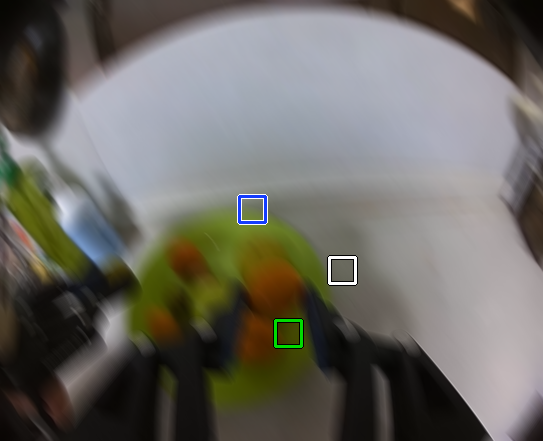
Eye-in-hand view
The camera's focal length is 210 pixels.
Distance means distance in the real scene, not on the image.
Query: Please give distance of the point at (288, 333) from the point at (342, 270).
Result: Approximately 9.1 cm
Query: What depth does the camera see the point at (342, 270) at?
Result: Approximately 21.4 cm
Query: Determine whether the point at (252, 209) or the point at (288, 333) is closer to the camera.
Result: The point at (288, 333)
